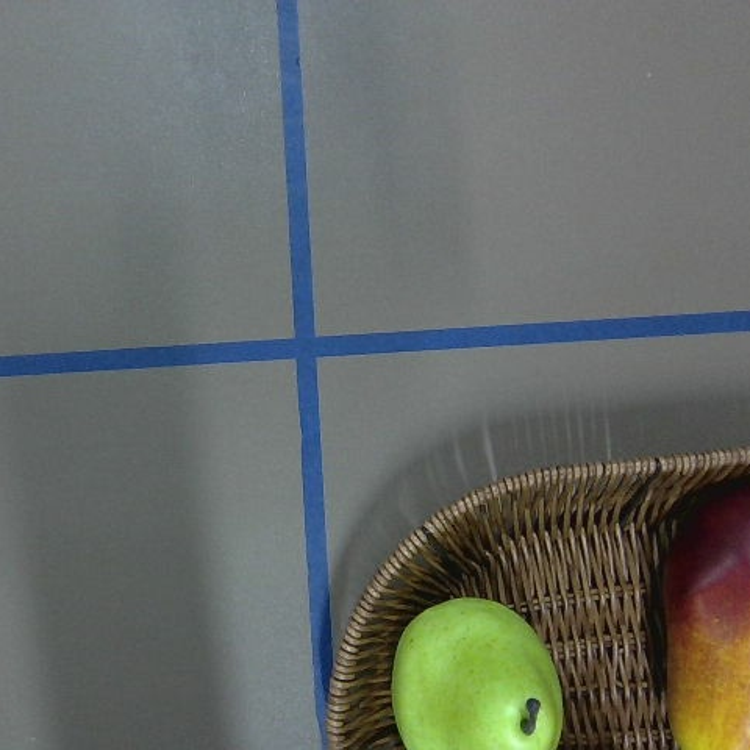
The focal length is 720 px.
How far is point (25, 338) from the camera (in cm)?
35.4
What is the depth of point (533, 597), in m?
0.341
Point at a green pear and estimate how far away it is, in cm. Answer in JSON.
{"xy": [475, 677], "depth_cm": 27.3}
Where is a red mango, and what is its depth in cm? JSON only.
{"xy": [722, 617], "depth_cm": 28.9}
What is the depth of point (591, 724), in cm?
33.6
